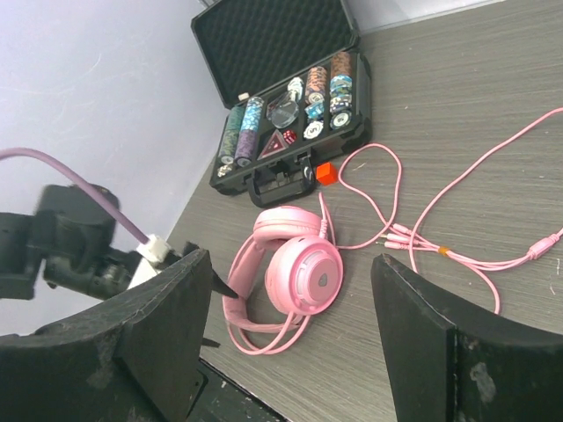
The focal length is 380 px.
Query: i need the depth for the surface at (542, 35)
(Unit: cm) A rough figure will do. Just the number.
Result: 52
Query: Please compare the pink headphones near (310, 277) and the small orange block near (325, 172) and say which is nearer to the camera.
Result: pink headphones
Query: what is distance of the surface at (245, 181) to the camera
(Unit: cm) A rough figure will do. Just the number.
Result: 71
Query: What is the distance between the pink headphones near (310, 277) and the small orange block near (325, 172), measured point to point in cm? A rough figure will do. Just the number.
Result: 22
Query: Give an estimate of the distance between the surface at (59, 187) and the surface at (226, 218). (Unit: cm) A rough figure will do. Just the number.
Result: 41
